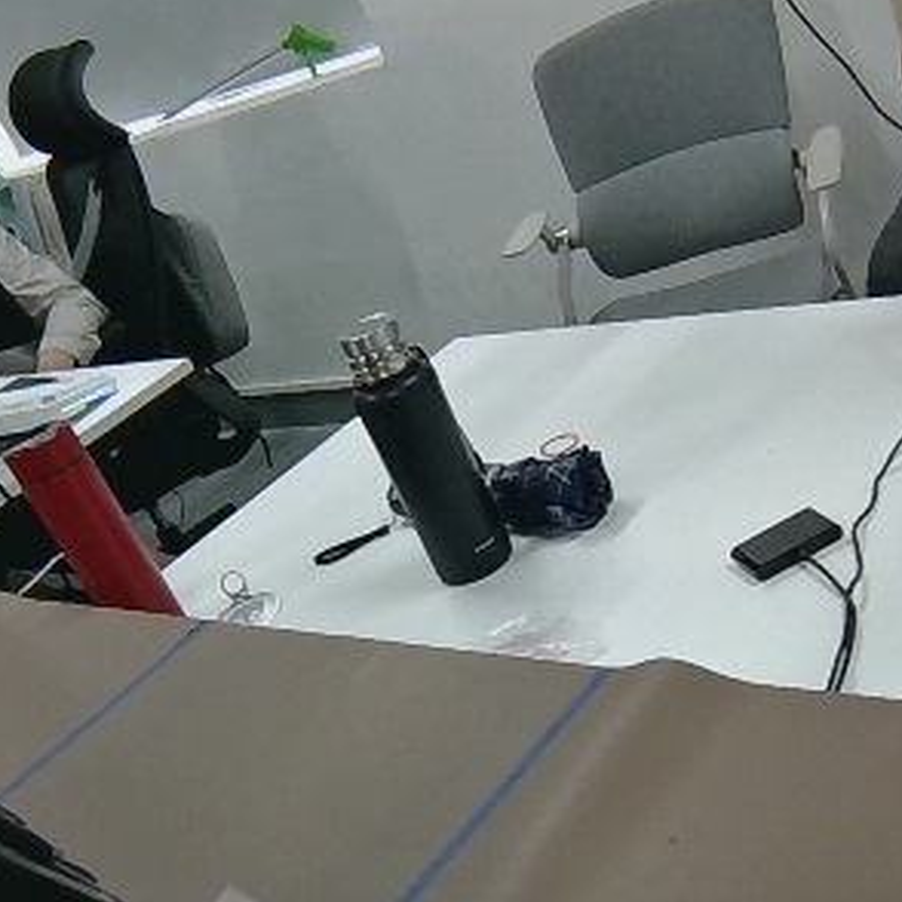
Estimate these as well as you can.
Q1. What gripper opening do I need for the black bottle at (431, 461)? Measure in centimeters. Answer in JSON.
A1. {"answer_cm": 6.5}

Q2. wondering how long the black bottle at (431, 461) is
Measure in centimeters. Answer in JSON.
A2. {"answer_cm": 23.1}

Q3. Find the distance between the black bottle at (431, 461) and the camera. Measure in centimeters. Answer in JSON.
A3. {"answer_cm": 115.1}

